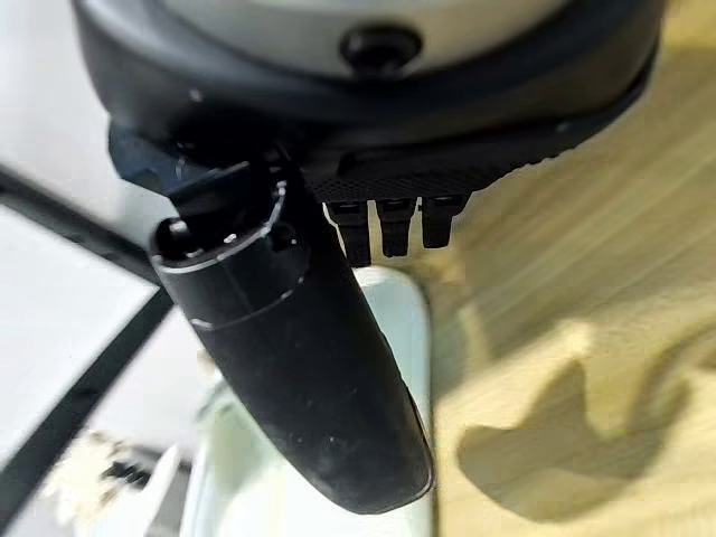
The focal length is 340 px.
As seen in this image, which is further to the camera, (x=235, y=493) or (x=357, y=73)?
(x=235, y=493)

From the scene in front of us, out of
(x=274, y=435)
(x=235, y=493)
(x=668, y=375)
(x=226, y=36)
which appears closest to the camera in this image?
(x=226, y=36)

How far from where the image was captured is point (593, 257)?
0.14 m

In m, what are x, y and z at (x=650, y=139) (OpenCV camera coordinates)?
(0.127, -0.061, 0.146)

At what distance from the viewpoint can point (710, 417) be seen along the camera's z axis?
106 millimetres

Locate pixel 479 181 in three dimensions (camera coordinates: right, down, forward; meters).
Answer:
(0.025, -0.020, 0.069)

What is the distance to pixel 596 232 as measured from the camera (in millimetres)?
148

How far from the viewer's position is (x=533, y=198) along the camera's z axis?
19.1 centimetres

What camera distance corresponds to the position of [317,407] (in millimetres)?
67

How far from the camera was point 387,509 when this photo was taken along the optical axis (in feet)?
0.30

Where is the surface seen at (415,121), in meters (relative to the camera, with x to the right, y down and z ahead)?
(0.009, -0.024, 0.051)

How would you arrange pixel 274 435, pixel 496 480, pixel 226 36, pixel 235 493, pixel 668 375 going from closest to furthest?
1. pixel 226 36
2. pixel 274 435
3. pixel 668 375
4. pixel 496 480
5. pixel 235 493

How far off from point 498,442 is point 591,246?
98 millimetres

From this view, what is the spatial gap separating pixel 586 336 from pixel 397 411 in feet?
0.33

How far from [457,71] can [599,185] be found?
0.490 feet

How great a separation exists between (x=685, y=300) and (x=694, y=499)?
64 millimetres

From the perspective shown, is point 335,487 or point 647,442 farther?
point 647,442

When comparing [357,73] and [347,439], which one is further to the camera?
[347,439]

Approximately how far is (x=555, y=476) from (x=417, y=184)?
14.1 centimetres

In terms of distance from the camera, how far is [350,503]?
84mm

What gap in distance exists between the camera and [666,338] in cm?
11.6

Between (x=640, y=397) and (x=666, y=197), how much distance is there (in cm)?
7.5

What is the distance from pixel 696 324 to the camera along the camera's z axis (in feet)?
0.36
